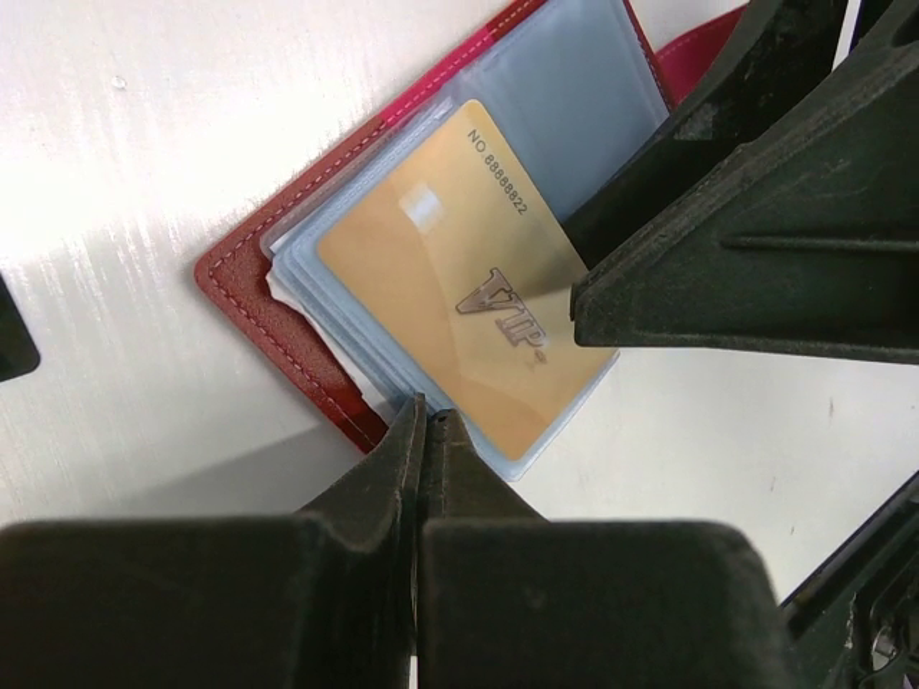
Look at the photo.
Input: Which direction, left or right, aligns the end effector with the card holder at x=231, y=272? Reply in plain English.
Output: Easy: left.
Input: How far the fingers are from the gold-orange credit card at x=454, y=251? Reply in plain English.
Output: I estimate 4.5 centimeters.
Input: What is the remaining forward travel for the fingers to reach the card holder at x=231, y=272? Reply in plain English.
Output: Estimated 1.2 centimeters.
